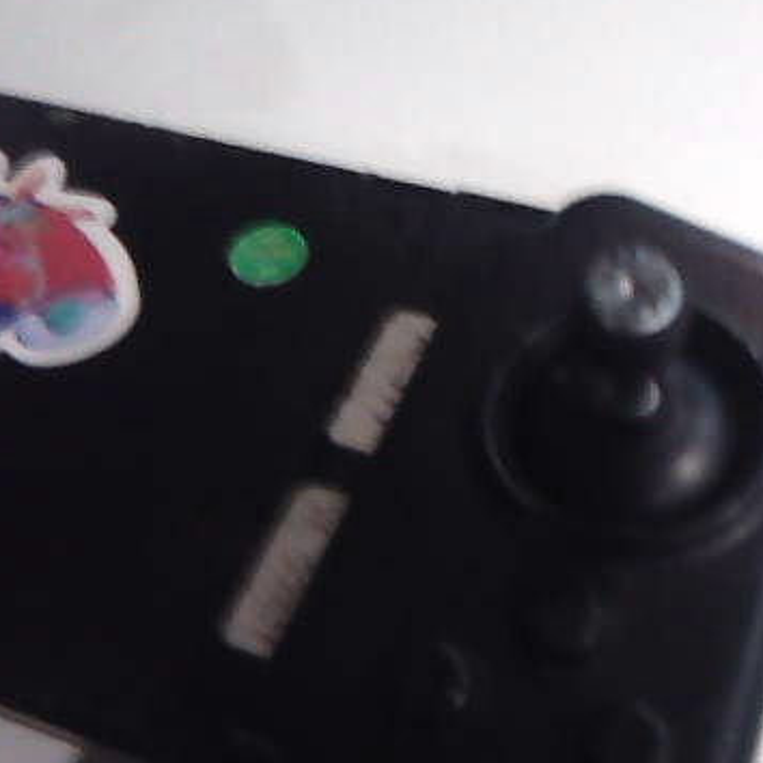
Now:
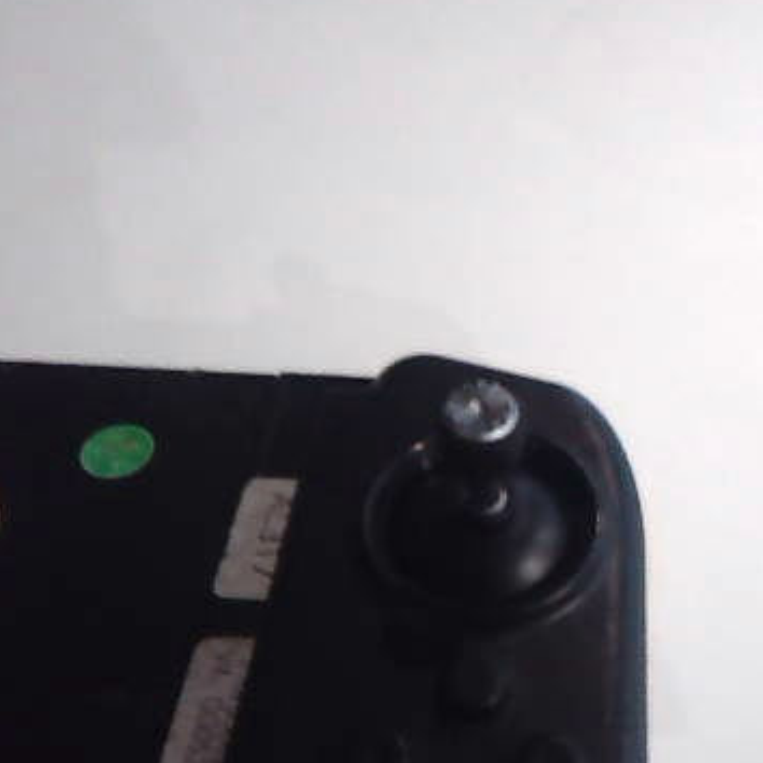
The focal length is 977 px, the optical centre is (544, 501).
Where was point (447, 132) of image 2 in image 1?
out of view
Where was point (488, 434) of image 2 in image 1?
moved
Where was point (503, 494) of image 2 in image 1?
moved
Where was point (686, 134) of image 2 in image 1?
out of view
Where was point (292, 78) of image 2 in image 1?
out of view
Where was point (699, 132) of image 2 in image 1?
out of view
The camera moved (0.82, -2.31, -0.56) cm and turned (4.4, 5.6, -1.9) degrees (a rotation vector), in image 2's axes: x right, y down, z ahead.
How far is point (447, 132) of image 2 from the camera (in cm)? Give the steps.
Match in image 1: out of view, so can't triangulate
Depth by eye ~ 20.9 cm
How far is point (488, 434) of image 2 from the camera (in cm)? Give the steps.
Match in image 1: it moved, so can't triangulate
Depth by eye ~ 10.9 cm
